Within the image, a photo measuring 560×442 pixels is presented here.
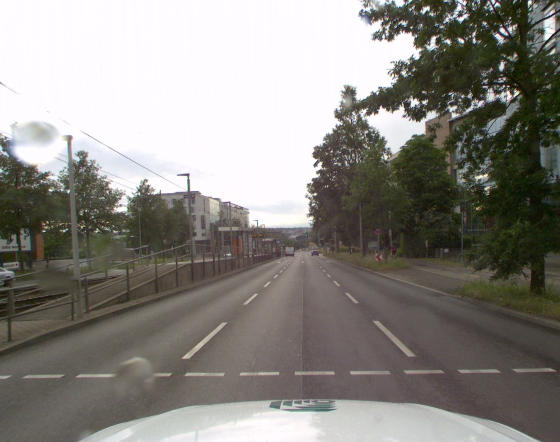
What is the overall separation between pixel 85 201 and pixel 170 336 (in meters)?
43.3

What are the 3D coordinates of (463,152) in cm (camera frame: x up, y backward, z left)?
(220, -1297, -596)

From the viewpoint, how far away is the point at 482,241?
35.2 ft

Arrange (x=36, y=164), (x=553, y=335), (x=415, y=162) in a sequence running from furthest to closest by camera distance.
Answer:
(x=415, y=162)
(x=36, y=164)
(x=553, y=335)

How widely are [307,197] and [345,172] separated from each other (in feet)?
21.3

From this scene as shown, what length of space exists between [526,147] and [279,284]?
1148 centimetres

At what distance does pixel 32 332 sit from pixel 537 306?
10379mm

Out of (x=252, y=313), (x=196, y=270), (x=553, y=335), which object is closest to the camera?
(x=553, y=335)

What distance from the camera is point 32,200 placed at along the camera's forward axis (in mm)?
37229

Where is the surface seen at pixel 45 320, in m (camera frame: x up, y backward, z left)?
(-2.23, -9.12, 5.24)

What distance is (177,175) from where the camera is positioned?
773 inches

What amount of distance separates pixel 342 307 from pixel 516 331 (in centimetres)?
451

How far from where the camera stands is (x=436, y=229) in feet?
134

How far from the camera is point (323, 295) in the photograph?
13.7 meters

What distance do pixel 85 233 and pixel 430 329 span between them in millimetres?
45654

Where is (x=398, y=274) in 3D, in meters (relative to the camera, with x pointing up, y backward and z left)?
(-3.13, -23.17, -7.00)

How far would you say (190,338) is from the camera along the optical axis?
7171 millimetres

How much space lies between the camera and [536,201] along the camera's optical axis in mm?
10735

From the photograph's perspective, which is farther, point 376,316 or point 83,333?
point 376,316

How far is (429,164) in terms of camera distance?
141 feet

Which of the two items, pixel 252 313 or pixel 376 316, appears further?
pixel 252 313

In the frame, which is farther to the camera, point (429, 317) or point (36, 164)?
point (36, 164)

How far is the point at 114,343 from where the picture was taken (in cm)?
695
